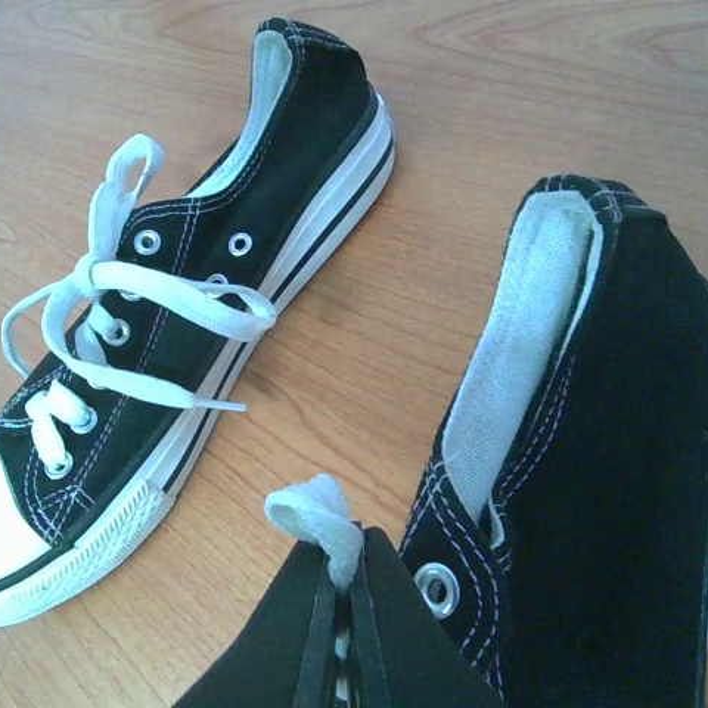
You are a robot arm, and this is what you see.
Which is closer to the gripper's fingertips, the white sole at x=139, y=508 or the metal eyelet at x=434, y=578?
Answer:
metal eyelet
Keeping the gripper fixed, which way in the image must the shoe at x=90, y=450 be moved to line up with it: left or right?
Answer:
right
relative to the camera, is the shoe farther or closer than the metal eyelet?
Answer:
farther
